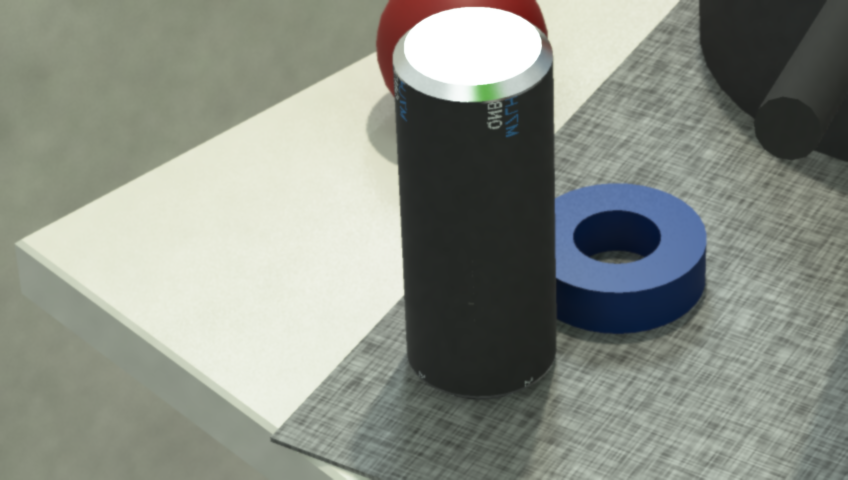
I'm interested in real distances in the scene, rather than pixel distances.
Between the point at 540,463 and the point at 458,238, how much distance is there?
0.276 feet

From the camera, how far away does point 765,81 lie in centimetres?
123.2

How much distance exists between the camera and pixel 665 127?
1.247 meters

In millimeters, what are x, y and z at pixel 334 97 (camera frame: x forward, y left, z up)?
(1275, 36, 57)

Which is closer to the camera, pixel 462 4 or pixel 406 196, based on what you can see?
pixel 406 196

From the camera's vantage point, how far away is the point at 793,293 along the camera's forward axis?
1.163 m

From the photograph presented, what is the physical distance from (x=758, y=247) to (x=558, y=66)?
5.61 inches

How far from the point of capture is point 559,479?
1.088 m

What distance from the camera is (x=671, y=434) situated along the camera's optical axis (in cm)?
110.4

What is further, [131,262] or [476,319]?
[131,262]

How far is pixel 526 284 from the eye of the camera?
43.01 inches

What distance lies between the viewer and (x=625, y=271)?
3.760 ft

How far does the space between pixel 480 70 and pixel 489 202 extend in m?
0.047

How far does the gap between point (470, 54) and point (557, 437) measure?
0.465 ft

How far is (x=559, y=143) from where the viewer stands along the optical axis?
124.1 cm

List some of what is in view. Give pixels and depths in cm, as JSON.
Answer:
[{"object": "can", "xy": [477, 201], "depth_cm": 106.4}]

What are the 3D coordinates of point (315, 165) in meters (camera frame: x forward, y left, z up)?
(1.239, 0.042, 0.029)

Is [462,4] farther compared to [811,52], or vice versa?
[462,4]
